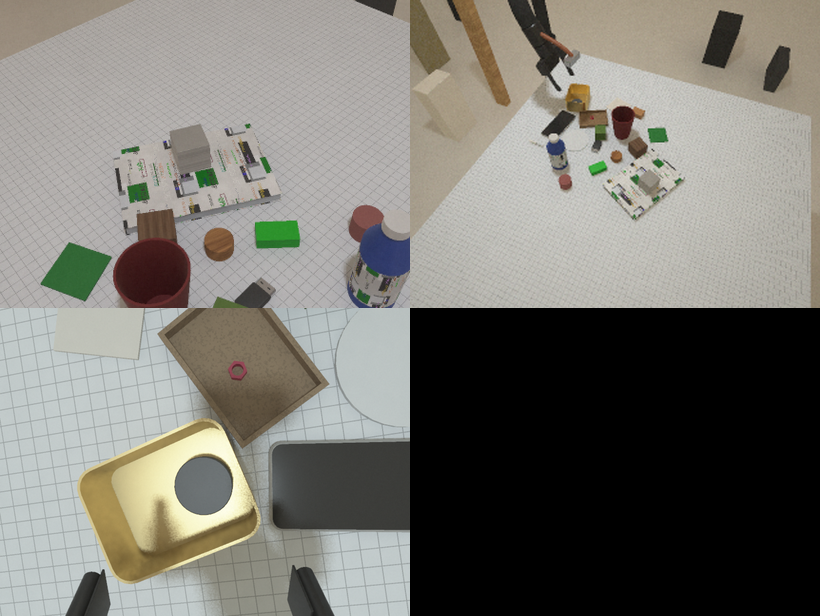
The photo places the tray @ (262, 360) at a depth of 9.2 in.
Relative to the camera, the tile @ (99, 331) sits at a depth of 9.7 in.
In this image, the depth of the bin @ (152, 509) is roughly 9.7 in.
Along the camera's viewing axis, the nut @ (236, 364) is 9.1 in out.
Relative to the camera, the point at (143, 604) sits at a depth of 10.0 in.
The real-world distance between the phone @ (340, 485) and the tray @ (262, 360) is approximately 4.4 in.
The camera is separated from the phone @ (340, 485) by 8.8 in.
